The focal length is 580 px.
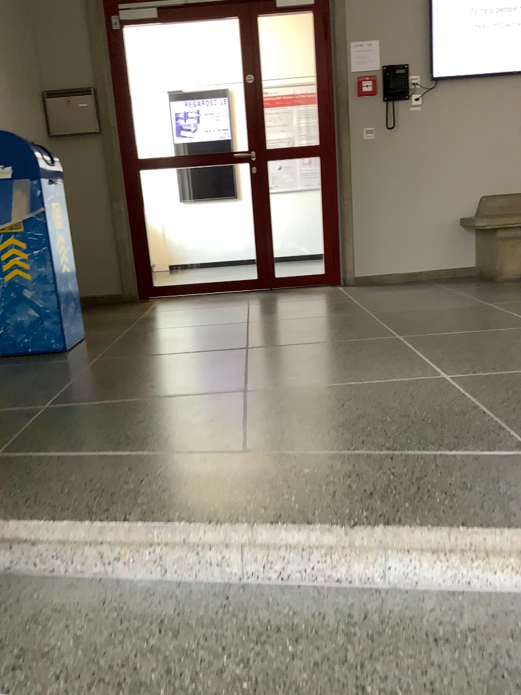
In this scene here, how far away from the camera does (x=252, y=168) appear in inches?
179

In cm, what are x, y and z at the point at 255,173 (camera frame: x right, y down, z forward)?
(-3, -131, 455)

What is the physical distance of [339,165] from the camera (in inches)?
177

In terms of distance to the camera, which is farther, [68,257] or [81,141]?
[81,141]

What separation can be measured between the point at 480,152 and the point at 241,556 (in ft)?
13.6

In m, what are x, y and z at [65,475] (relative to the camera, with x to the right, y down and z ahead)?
(-0.51, 0.35, 1.51)

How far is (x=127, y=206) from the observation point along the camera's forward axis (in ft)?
15.0

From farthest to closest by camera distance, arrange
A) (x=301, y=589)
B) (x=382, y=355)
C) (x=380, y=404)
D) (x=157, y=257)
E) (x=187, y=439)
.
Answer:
1. (x=157, y=257)
2. (x=382, y=355)
3. (x=380, y=404)
4. (x=187, y=439)
5. (x=301, y=589)

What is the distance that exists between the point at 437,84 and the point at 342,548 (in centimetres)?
413

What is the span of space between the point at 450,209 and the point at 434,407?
3.20 metres

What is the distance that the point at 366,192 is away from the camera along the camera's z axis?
458 centimetres

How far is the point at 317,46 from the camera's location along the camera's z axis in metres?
4.31

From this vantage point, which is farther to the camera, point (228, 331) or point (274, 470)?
point (228, 331)

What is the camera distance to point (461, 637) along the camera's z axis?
1074 mm

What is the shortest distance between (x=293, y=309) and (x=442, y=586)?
8.85ft

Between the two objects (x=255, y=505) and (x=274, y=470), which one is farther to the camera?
(x=274, y=470)

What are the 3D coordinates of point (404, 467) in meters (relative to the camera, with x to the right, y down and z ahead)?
(0.35, 0.31, 1.41)

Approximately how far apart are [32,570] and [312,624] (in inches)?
26.8

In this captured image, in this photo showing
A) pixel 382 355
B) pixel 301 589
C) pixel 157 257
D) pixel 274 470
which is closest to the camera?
pixel 301 589

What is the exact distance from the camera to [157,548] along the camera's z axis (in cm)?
132

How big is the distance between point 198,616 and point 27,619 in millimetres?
365

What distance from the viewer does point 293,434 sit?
1659 millimetres

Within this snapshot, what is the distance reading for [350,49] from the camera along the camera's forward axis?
4.32 meters
